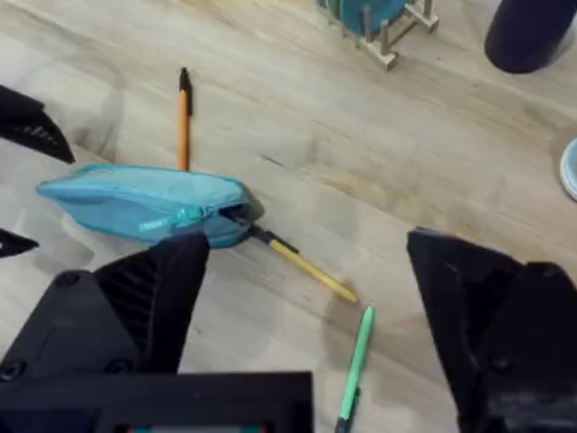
1. Depth to the spot at [362, 154], please.
About 499 mm.
2. how much further is the spot at [190, 141] than the spot at [118, 218] from the cam
About 75 mm.
3. Looking at this photo, what's the depth of the spot at [265, 356]?
About 476 mm.
4. Quick one: depth of the spot at [352, 372]?
About 447 mm.
5. Distance from camera: which is greater, the spot at [366, 90] or the spot at [357, 413]?
The spot at [366, 90].
6. What is the Euclidean distance between the spot at [352, 372] and the spot at [362, 154]?
About 236 mm.
